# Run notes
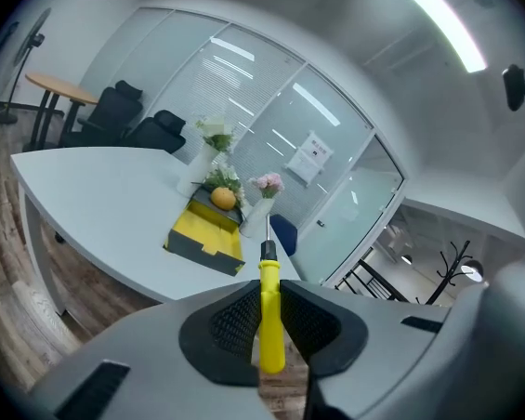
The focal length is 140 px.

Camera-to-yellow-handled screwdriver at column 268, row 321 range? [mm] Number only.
94

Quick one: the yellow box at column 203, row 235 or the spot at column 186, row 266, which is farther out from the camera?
yellow box at column 203, row 235

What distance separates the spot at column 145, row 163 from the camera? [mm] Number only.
527

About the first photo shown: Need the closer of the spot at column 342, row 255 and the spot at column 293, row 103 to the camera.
spot at column 293, row 103

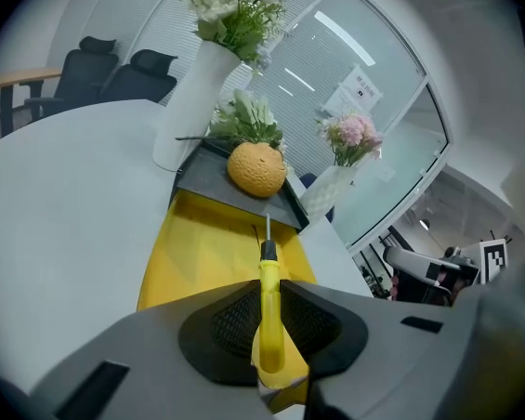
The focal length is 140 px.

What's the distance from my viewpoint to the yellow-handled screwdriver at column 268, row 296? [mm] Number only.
101

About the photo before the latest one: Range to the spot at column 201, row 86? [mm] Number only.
1141

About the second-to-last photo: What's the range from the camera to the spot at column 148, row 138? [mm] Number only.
973

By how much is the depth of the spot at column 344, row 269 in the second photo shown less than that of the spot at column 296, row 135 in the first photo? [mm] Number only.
986

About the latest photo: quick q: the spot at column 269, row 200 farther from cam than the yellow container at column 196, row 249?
Yes

